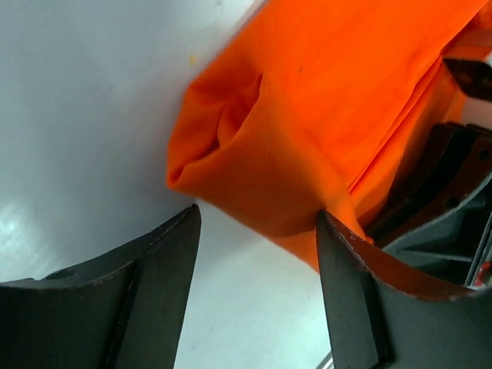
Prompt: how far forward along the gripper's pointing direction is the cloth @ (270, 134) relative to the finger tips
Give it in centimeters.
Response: 0.8cm

